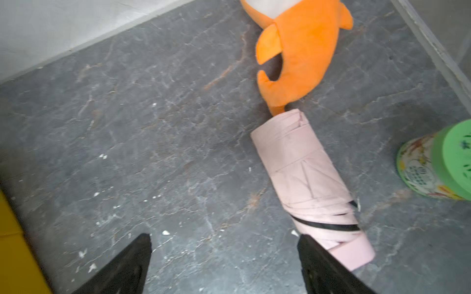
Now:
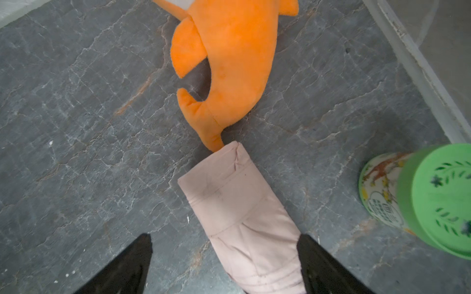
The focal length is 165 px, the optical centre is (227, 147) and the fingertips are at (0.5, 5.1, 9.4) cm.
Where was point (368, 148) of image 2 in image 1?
[406, 133]
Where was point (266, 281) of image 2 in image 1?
[318, 205]
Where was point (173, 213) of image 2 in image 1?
[238, 163]
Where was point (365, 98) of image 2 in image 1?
[405, 94]
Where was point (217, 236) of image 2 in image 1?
[282, 170]
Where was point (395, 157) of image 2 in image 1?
[430, 134]
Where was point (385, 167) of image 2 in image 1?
[421, 141]
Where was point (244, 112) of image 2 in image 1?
[307, 90]
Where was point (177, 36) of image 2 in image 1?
[264, 35]
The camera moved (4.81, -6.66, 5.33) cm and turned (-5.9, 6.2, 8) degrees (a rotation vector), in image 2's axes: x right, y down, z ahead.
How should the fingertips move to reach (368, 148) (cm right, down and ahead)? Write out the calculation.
In image 1: (406, 133)
Lens distortion: small
Corrected for the turn = (406, 133) rotated by (5.9, -6.2, -8) degrees = (370, 96)
Disparity in y = 96 - 148 = -52 px
Pixels from centre = 96 - 147 = -51 px
Depth = (focal length * move down - pixels from centre * move ahead) / disparity = (165 * (-6.66) - (-51) * 5.33) / (-52) = (-1098.9 - (-271.83)) / (-52) = -827.07 / (-52) = 15.9 cm
Right of the camera = (x - centre x) * depth / focal length = (368 - 227) * 15.9 / 165 = 13.6 cm
Down from the camera = (y - centre y) * depth / focal length = (148 - 147) * 15.9 / 165 = 0.1 cm
Offset = (right, down, depth) - fingertips = (13.6, 0.1, 15.9) - (0.5, 5.1, 9.4) = (13.1, -5.0, 6.5) cm
Between the fingers? no
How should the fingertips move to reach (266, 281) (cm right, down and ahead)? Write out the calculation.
In image 1: (318, 205)
Lens distortion: small
Corrected for the turn = (318, 205) rotated by (5.9, -6.2, -8) degrees = (299, 173)
Disparity in y = 173 - 281 = -108 px
Pixels from centre = 173 - 147 = 26 px
Depth = (focal length * move down - pixels from centre * move ahead) / disparity = (165 * (-6.66) - 26 * 5.33) / (-108) = (-1098.9 - 138.58) / (-108) = -1237.48 / (-108) = 11.5 cm
Right of the camera ~ 2.7 cm
Down from the camera ~ 8.8 cm
Offset = (right, down, depth) - fingertips = (2.7, 8.8, 11.5) - (0.5, 5.1, 9.4) = (2.2, 3.7, 2.1) cm
Between the fingers? no
